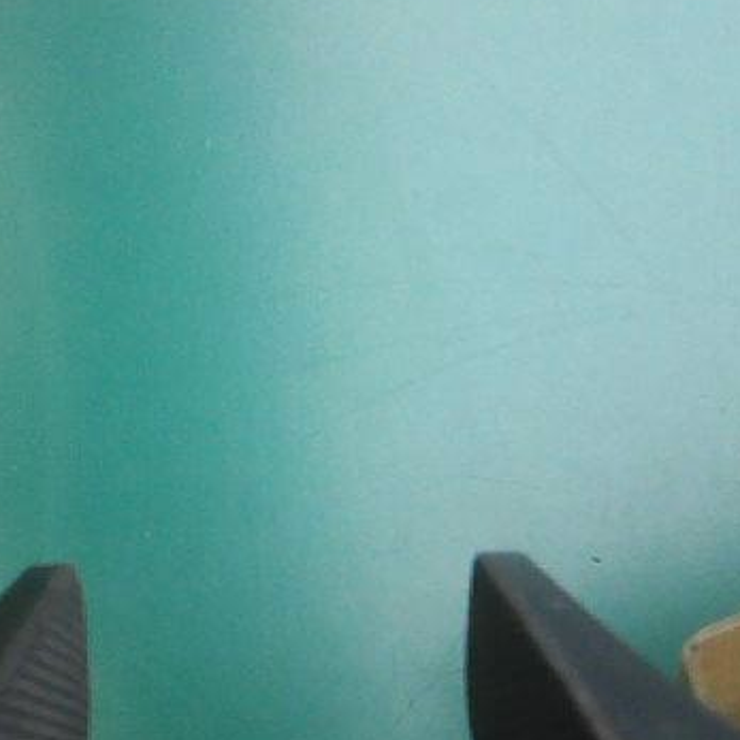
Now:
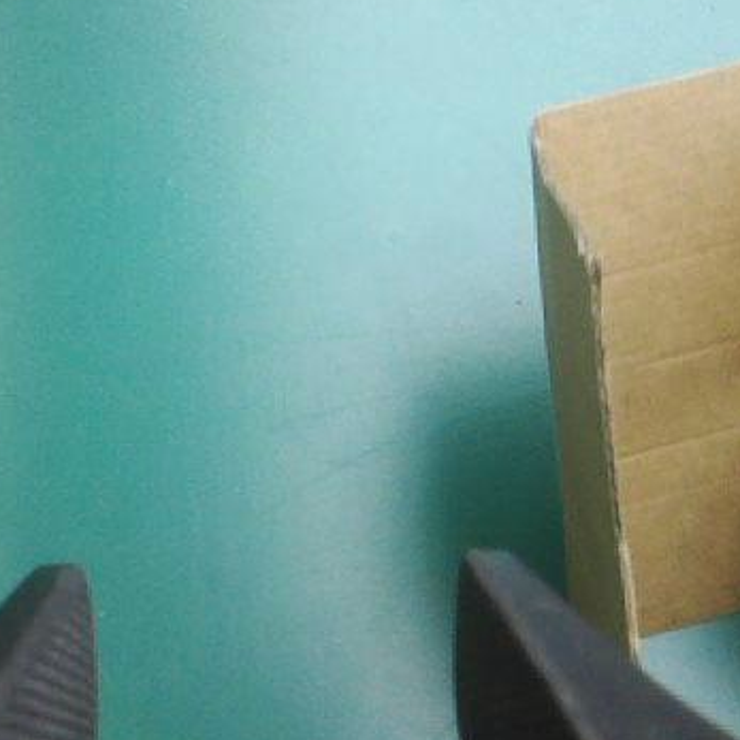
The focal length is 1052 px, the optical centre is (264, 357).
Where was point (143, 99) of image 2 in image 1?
[184, 67]
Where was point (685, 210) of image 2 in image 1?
moved
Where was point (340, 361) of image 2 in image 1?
[369, 309]
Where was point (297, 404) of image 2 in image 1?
[329, 349]
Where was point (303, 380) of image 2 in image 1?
[335, 327]
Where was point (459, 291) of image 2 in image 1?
[481, 243]
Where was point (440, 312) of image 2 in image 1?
[463, 263]
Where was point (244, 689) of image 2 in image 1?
[281, 608]
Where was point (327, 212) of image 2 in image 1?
[357, 171]
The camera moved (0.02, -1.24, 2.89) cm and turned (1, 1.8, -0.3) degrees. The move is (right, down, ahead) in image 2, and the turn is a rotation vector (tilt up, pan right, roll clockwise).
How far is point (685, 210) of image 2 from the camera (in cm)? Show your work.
In image 1: it moved, so can't triangulate
Depth by eye ≈ 28.1 cm
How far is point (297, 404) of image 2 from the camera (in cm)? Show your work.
In image 1: (329, 349)
Lens distortion: small
Without the rotation = (329, 349) rotated by (-1, -1.8, 0.3) degrees = (296, 368)
Disparity in y = 368 − 404 = -36 px
Pixels from centre = 368 − 357 = 11 px
Depth = (focal length × move down − pixels from centre × move ahead) / disparity = (1052 × (-1.24) − 11 × 2.89) / (-36) = (-1304.48 − 31.79) / (-36) = -1336.27 / (-36) = 37.1 cm
